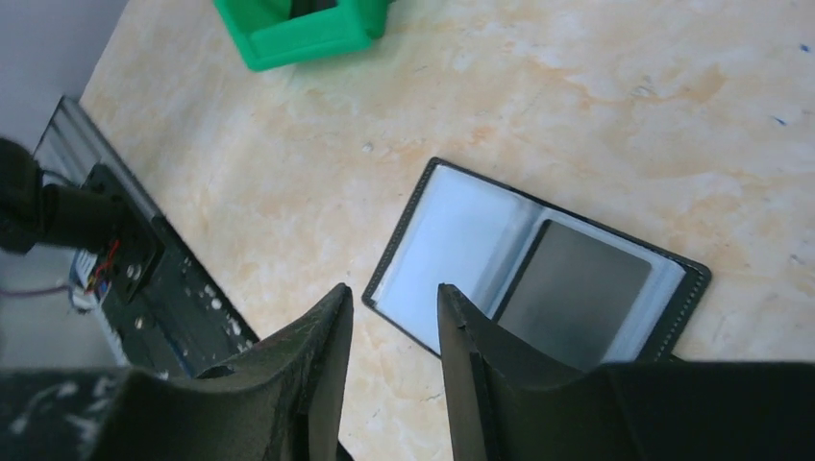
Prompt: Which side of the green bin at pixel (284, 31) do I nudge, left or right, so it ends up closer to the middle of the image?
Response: left

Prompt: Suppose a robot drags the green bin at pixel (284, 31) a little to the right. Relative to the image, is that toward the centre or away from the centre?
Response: toward the centre

